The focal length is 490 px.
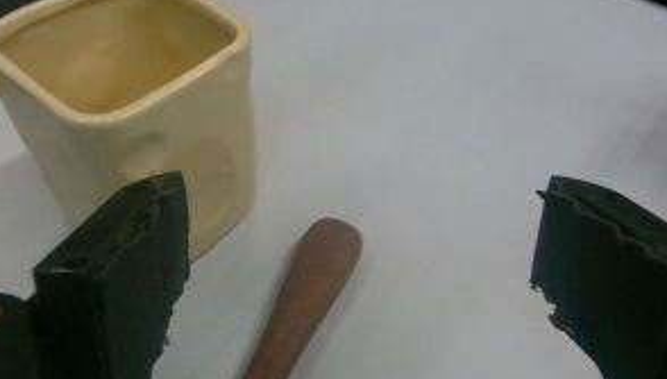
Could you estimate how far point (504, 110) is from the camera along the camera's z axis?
0.345m

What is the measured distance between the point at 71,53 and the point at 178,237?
0.162 m

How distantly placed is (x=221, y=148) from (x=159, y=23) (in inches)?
2.70

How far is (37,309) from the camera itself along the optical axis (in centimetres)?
6.4

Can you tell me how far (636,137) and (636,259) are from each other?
319 mm

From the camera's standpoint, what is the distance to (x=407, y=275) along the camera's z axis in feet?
0.837

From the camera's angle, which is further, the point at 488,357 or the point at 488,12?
the point at 488,12

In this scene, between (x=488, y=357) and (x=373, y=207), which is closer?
(x=488, y=357)

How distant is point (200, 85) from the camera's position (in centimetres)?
17.5

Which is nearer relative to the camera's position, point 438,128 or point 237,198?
point 237,198

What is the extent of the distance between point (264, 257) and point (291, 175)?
57mm

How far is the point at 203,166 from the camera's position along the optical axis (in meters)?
0.202

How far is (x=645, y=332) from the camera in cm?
6.9

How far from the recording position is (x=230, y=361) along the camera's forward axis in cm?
21.9

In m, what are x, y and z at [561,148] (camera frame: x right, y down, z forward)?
(0.149, -0.027, 0.326)

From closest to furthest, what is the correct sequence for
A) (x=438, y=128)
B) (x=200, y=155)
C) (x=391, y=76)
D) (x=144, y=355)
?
(x=144, y=355), (x=200, y=155), (x=438, y=128), (x=391, y=76)

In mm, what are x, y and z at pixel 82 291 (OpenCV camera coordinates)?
(-32, 13, 62)

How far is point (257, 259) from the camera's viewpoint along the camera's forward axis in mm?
253

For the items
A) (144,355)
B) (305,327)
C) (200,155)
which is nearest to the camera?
(144,355)

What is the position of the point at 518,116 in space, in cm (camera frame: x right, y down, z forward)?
(12.7, -5.0, 34.2)

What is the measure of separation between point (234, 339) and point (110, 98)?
13.0 cm

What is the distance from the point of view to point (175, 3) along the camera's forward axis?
210 mm

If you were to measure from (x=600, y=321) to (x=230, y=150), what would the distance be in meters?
0.165
